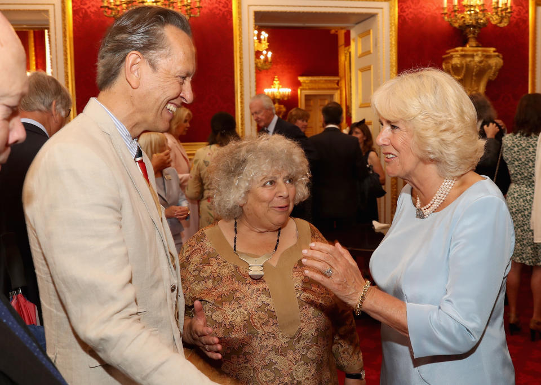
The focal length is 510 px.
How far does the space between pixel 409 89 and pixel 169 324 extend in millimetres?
1044

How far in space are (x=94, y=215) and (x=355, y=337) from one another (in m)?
1.37

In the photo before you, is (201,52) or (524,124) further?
(201,52)

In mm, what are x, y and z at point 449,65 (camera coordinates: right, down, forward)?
(2569, -1815, 7344)

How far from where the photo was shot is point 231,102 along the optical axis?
6.98 meters

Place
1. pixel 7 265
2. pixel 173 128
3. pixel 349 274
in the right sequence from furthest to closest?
pixel 173 128
pixel 7 265
pixel 349 274

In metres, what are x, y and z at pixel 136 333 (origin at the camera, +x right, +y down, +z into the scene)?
(-0.28, 0.29, 1.06)

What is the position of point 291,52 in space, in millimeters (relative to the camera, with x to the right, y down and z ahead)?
(620, -4100, 15055)

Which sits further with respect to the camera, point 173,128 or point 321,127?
point 321,127

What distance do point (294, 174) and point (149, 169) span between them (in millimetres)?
900

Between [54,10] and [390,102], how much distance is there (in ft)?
19.5

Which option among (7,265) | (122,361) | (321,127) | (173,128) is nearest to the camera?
(122,361)

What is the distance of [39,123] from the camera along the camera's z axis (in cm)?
277

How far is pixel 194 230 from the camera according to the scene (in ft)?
16.8

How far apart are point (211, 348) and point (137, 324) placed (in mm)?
742

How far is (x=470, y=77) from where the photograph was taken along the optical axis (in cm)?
740

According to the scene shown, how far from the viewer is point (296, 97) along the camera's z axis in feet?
49.5

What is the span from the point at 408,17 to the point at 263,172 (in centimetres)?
592

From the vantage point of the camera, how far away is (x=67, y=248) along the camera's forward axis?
41.5 inches

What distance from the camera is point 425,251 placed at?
1.63 meters

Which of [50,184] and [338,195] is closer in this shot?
[50,184]

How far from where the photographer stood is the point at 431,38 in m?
7.45

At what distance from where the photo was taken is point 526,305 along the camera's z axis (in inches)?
202
